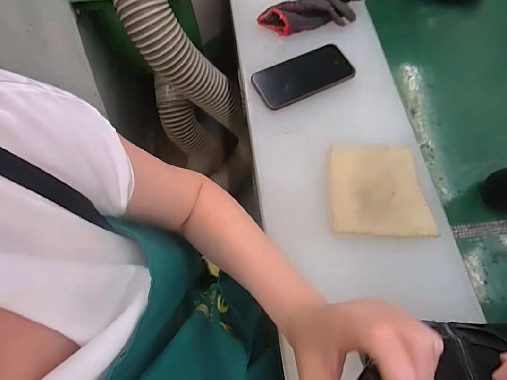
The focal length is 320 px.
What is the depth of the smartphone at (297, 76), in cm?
51.3
